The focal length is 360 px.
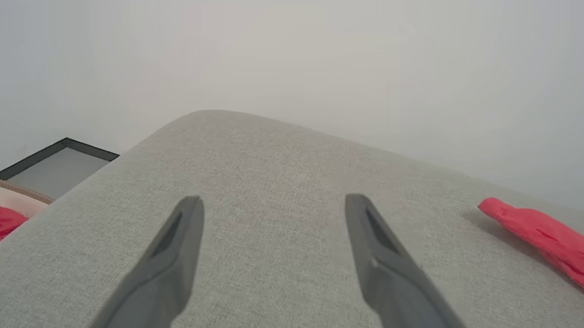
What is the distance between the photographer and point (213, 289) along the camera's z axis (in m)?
0.268

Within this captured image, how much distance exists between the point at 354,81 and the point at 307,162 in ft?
1.078

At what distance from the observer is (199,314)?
0.252m

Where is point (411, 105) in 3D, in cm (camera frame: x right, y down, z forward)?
(23.1, -11.4, 68.9)

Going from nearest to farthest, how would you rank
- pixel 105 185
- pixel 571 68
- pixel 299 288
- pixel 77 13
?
pixel 299 288 → pixel 105 185 → pixel 571 68 → pixel 77 13

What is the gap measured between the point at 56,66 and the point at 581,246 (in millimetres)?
1070

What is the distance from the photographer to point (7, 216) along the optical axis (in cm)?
58.8

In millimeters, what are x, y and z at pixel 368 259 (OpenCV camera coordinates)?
(17, 21, 83)

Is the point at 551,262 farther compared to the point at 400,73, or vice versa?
the point at 400,73

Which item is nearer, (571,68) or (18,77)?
(571,68)

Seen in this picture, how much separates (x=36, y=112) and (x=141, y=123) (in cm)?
28.5

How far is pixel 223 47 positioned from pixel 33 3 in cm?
45.2

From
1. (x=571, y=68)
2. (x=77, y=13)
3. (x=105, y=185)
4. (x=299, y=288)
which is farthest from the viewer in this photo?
(x=77, y=13)

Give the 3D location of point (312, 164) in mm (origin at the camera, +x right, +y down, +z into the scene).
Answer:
(25, 0, 423)

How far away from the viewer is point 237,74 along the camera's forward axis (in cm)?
75.2

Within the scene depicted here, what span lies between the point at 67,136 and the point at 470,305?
107.1 centimetres

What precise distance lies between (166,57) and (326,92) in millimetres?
363

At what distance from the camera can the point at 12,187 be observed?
0.625 metres

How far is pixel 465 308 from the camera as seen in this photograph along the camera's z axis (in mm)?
281

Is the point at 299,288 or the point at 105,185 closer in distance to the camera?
the point at 299,288

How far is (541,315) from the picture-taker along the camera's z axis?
28.8 cm

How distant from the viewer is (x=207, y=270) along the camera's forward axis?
27.9 cm

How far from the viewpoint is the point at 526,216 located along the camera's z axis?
0.349 meters
